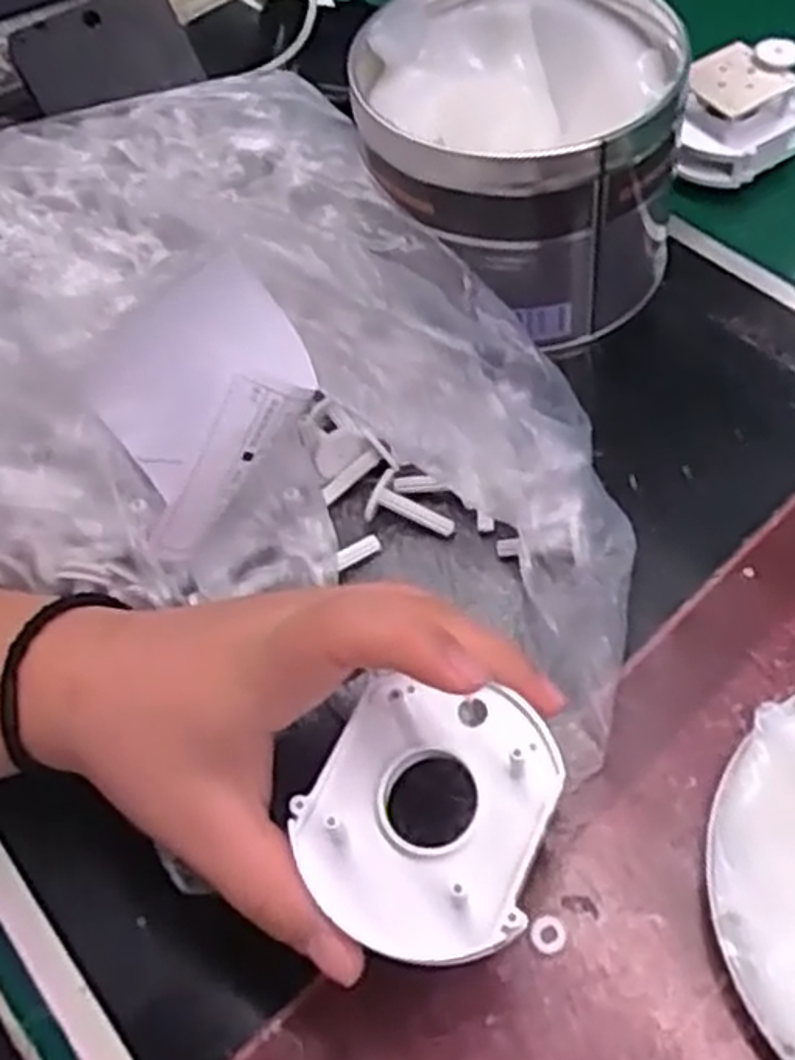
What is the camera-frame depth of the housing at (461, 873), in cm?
26.1
